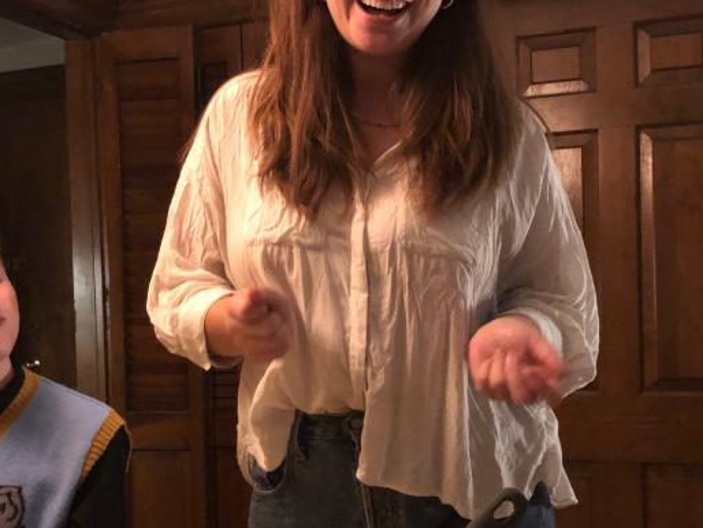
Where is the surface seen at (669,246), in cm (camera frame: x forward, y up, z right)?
(282, 4, 86)

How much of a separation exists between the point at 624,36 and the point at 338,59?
174cm

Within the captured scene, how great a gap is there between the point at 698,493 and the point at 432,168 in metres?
1.88

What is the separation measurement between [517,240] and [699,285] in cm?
167

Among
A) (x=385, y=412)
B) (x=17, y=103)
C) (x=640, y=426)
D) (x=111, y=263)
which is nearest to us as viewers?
(x=385, y=412)

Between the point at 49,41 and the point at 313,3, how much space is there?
3148mm

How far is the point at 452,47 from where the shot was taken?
1338 millimetres

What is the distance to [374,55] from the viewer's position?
1322 millimetres

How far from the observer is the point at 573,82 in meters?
2.93

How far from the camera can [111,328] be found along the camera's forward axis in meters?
3.30

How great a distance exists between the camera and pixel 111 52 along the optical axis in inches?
131

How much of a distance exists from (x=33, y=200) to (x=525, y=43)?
2065 mm

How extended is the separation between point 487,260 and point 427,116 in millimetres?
190

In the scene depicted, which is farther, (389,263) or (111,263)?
(111,263)

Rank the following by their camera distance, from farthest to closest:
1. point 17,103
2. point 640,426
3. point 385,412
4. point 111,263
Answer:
point 17,103, point 111,263, point 640,426, point 385,412

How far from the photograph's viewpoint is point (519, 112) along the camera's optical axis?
1.33 metres

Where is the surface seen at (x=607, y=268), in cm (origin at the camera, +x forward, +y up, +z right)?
(288, -2, 71)

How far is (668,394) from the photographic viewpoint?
9.16ft

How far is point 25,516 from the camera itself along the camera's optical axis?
1.58 meters

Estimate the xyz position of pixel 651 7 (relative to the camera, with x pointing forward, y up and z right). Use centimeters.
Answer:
(285, 68, 80)

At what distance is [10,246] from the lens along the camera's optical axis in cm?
408

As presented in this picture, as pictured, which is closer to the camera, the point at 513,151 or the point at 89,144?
the point at 513,151

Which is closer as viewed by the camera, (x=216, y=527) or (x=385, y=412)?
(x=385, y=412)
